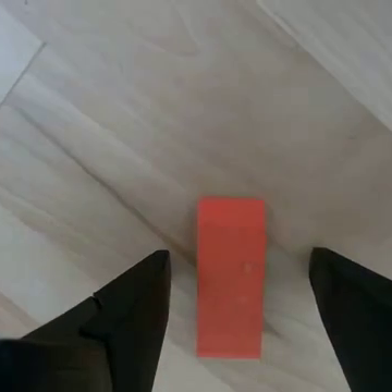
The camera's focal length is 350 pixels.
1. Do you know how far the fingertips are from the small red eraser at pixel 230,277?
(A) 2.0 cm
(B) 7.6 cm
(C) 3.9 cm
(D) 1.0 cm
A
